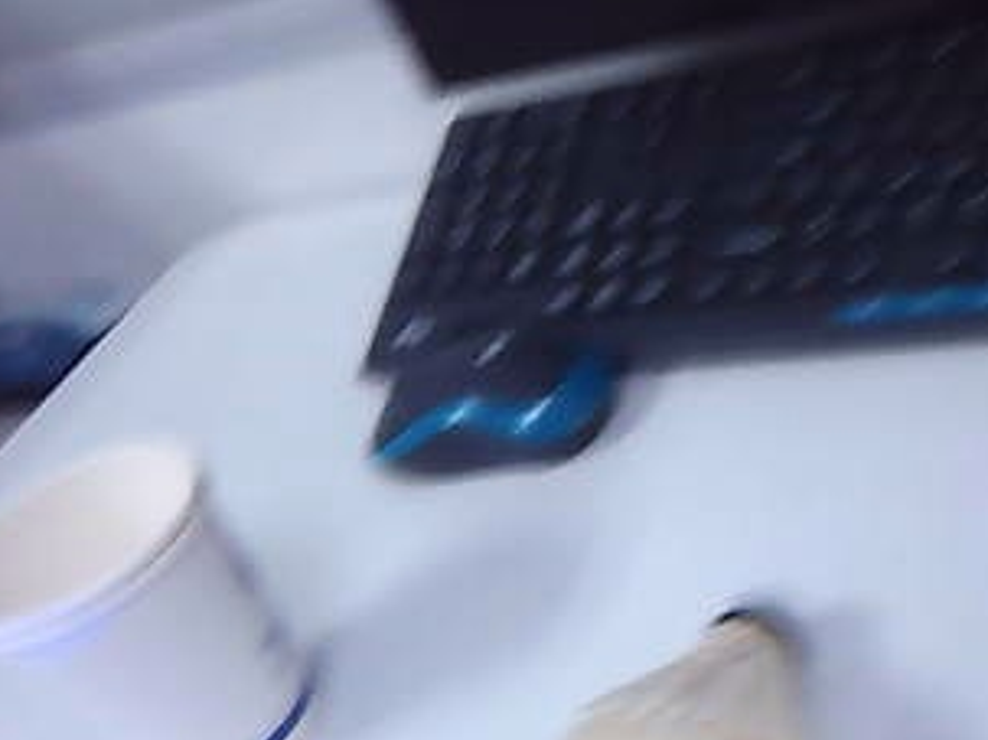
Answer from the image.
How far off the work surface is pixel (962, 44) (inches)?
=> 2.0 in
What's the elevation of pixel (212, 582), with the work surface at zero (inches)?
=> 2.7 in
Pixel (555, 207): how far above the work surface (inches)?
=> 1.4 in
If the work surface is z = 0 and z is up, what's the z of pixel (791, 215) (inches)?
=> 1.2 in
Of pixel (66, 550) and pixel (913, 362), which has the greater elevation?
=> pixel (66, 550)
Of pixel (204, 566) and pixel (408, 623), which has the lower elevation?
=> pixel (408, 623)
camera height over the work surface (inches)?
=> 10.7 in
